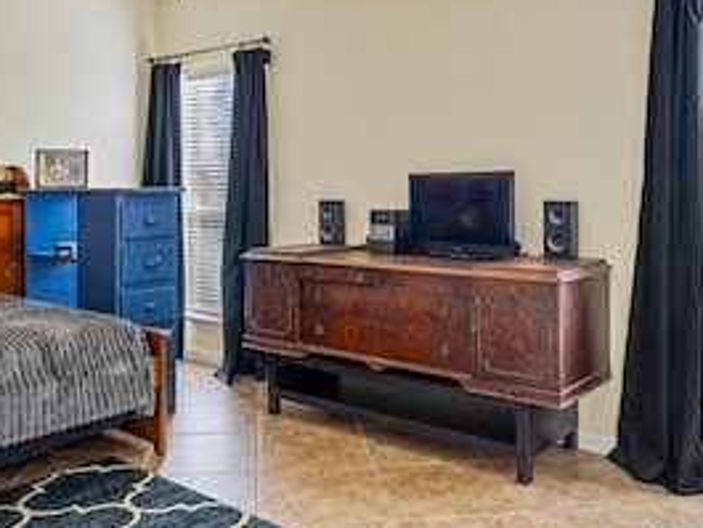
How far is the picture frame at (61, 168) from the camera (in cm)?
512.1
